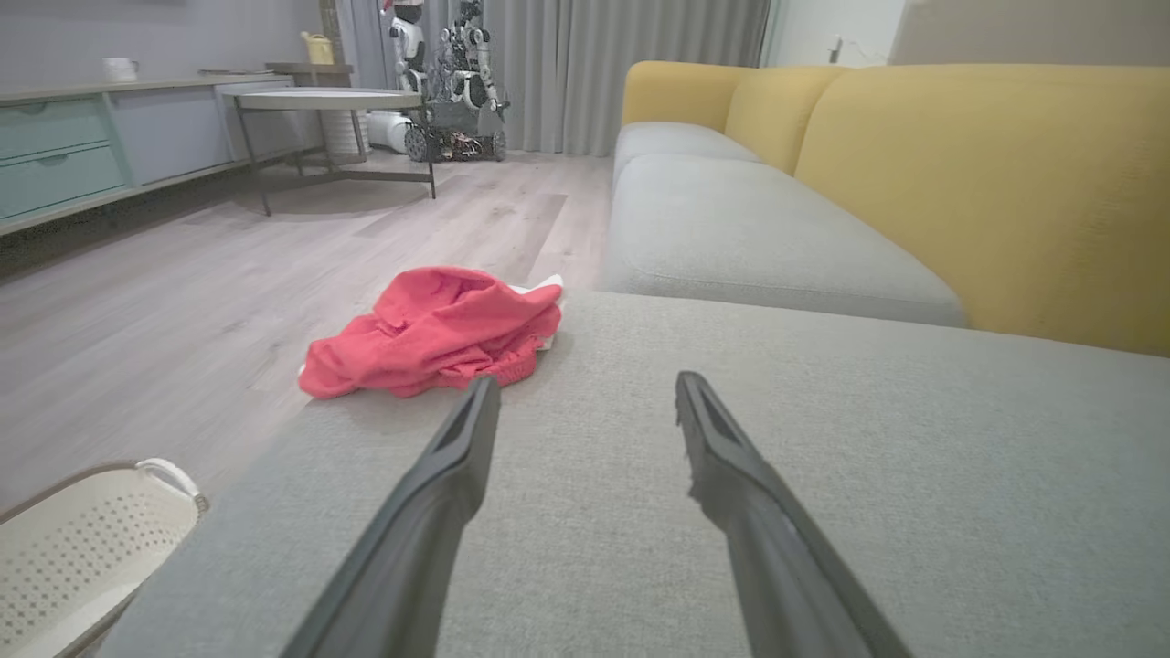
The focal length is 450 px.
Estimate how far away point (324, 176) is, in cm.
227.3
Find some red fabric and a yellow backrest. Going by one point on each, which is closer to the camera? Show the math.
Red fabric: at (452, 330), depth ≈ 33.7 cm
Yellow backrest: at (997, 163), depth ≈ 69.3 cm
Compare the depths: 33.7 < 69.3
Closer: red fabric
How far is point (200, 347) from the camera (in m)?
1.03
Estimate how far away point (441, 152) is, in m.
3.04
